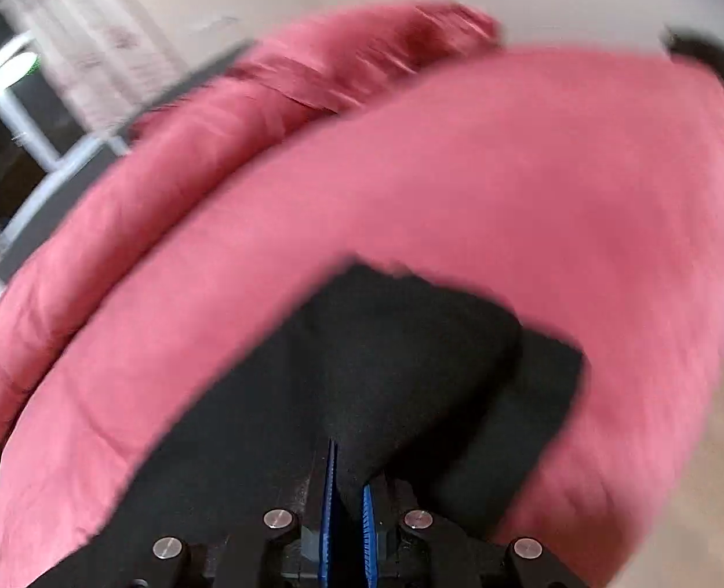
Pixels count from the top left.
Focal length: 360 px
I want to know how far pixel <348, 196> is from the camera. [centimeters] 38.4 cm
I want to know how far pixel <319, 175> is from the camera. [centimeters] 46.7 cm
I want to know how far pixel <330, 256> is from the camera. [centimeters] 31.6 cm
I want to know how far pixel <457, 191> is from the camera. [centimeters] 31.1 cm
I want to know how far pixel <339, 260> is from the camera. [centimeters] 30.6 cm
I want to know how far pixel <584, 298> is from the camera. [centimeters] 18.3 cm
